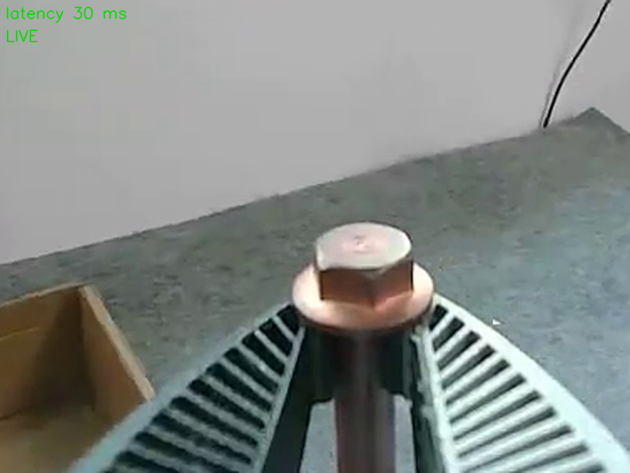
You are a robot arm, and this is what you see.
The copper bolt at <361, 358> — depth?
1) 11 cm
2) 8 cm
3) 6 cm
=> 1)
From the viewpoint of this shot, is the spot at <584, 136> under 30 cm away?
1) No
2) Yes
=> 1)
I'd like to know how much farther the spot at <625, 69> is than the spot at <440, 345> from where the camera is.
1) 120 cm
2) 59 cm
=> 2)
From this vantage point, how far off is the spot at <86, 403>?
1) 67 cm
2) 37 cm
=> 2)
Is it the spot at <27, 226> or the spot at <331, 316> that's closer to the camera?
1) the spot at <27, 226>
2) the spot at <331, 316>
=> 2)
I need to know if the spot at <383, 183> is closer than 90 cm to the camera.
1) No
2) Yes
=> 2)
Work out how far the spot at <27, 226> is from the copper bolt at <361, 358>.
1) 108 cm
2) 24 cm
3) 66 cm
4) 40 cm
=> 4)
